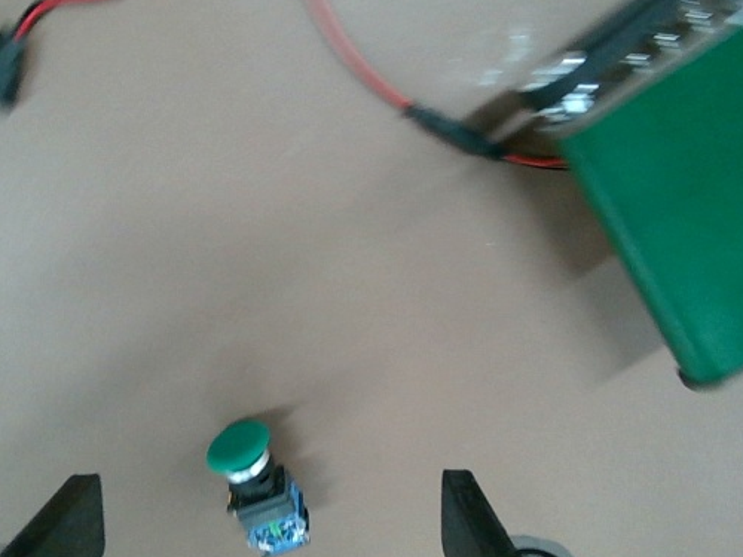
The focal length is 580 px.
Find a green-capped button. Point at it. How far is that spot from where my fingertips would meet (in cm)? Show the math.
Where the fingertips would meet: pixel (276, 485), depth: about 16.4 cm
Green-capped button: pixel (239, 446), depth: about 32.7 cm
Ahead = object depth - fingertip depth = 32.7 - 16.4 = 16.3 cm
Right of the fingertips: about -3.1 cm
Down from the fingertips: about 3.9 cm
Distance = sqrt(ahead^2 + right^2 + down^2) = sqrt(16.3^2 + (-3.1)^2 + 3.9^2) = 17.0 cm
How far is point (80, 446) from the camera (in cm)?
34.5
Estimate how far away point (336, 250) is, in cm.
32.1
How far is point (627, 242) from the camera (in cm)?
26.3
